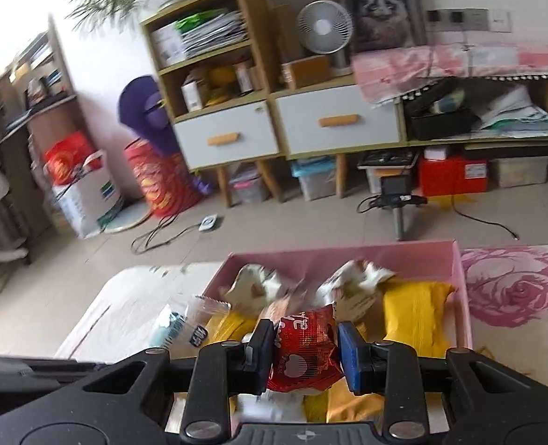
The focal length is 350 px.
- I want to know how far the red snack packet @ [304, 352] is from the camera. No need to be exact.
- 0.12 m
